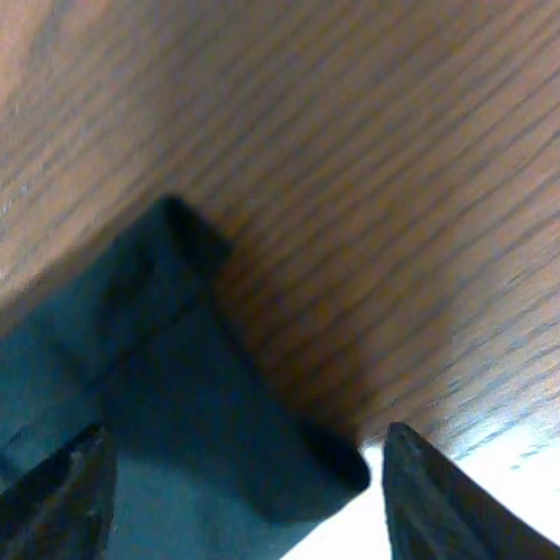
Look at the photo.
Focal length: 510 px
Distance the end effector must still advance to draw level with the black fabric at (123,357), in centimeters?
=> about 2.3 cm
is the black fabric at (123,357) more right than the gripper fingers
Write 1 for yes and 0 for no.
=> 0
